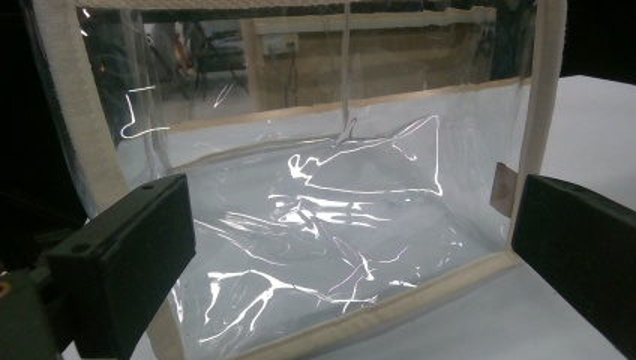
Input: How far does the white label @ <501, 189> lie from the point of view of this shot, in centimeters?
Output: Maybe 20.4 centimeters.
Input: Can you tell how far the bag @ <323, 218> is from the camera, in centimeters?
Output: Maybe 25.5 centimeters.
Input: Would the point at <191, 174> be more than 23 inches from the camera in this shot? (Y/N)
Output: N
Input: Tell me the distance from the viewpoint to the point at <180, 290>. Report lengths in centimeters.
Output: Depth: 19.8 centimeters.
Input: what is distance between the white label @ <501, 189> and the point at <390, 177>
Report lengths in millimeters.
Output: About 115 millimeters apart.
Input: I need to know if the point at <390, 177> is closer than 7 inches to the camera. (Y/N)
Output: N
